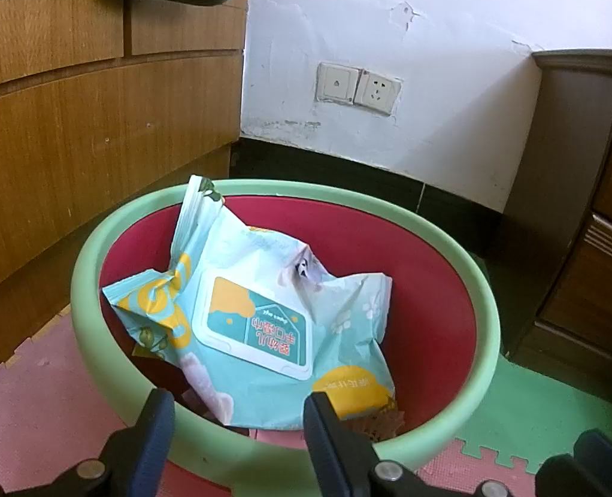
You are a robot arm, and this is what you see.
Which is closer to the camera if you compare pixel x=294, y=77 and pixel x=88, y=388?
pixel x=88, y=388
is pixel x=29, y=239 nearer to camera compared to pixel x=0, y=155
no
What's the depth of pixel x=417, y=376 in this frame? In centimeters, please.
25.8
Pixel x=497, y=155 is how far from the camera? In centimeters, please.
74.1
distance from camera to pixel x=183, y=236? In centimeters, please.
20.9
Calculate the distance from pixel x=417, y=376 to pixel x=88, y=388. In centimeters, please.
37.0
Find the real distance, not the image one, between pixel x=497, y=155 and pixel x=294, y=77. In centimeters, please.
48.9
